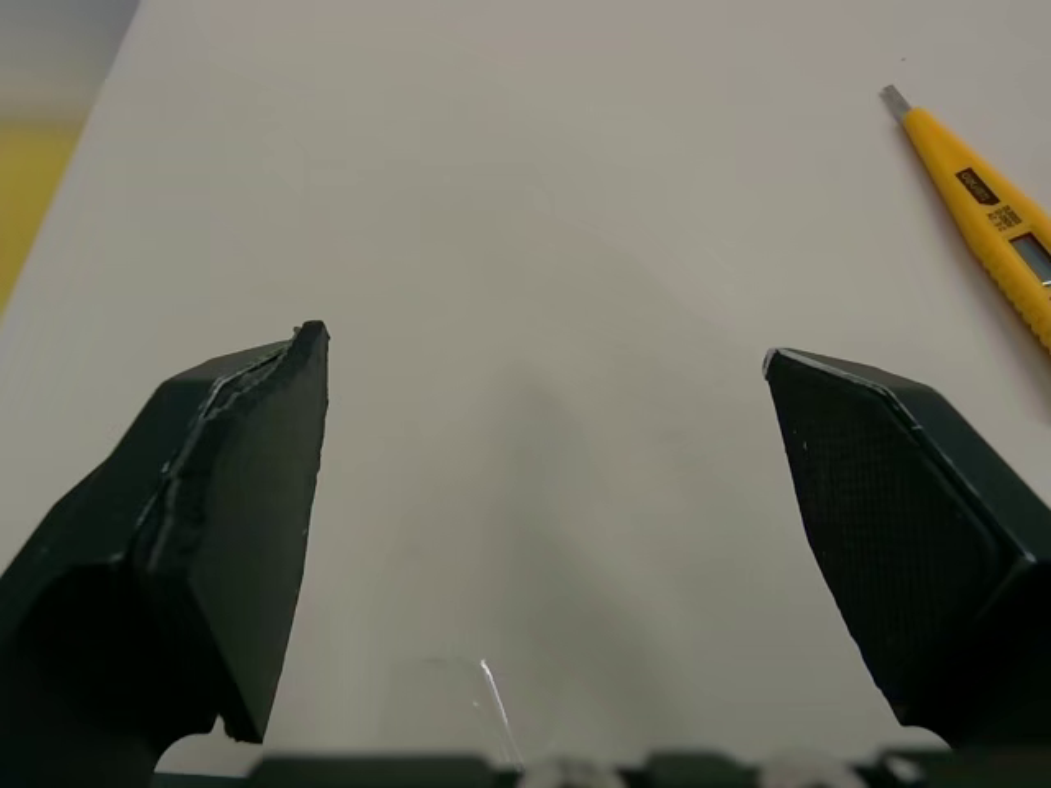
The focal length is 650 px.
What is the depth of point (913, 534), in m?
0.065
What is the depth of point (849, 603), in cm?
7.7
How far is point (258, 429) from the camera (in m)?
0.068
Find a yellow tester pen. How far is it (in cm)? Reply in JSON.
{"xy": [1005, 229], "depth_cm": 16.2}
